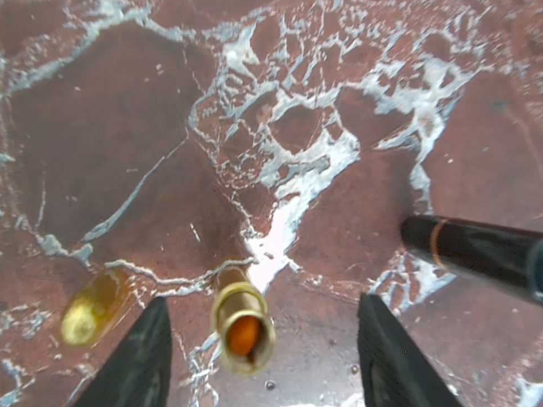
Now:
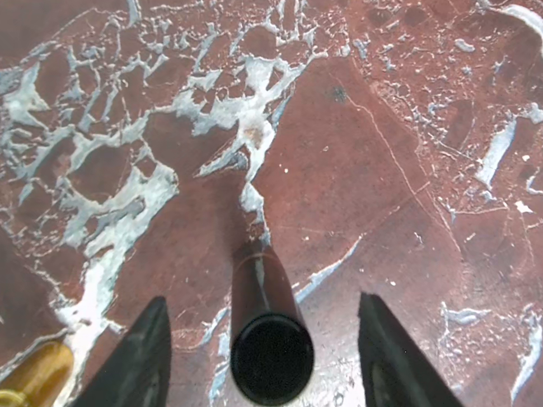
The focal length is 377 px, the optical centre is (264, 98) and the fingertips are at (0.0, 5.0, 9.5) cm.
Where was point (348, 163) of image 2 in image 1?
[503, 166]
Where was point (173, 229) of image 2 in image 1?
[351, 190]
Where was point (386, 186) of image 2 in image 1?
[533, 193]
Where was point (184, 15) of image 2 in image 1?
[378, 10]
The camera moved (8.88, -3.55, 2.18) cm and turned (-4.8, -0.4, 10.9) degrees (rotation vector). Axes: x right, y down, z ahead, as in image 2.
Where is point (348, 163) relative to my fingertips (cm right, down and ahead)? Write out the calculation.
In image 1: (503, 166)
Lens distortion: small
Without the rotation = (503, 166) rotated by (4.8, 0.4, -10.9) degrees = (511, 88)
Shift in x = 511 - 348 = 163 px
Pixels from centre = 511 - 264 = 247 px
Depth = (focal length × move right - pixels from centre × move ahead) / shift = (377 × 8.88 - 247 × 2.18) / 163 = (3347.76 - 538.46) / 163 = 2809.3 / 163 = 17.2 cm
Right of the camera ≈ 3.8 cm
Down from the camera ≈ 2.8 cm
From the fingertips = (right, down, depth) - fingertips = (3.8, 2.8, 17.2) - (0.0, 5.0, 9.5) = (3.8, -2.2, 7.7) cm
Would closing now pinch that exact spot? no
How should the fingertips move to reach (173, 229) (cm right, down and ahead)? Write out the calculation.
In image 1: (351, 190)
Lens distortion: small
Without the rotation = (351, 190) rotated by (4.8, 0.4, -10.9) degrees = (365, 139)
Shift in x = 365 - 173 = 192 px
Pixels from centre = 365 - 264 = 101 px
Depth = (focal length × move right - pixels from centre × move ahead) / shift = (377 × 8.88 - 101 × 2.18) / 192 = (3347.76 - 220.18) / 192 = 3127.58 / 192 = 16.3 cm
Right of the camera ≈ -4.0 cm
Down from the camera ≈ 5.3 cm
From the fingertips = (right, down, depth) - fingertips = (-4.0, 5.3, 16.3) - (0.0, 5.0, 9.5) = (-4.0, 0.3, 6.8) cm
Would closing now pinch that exact spot? no
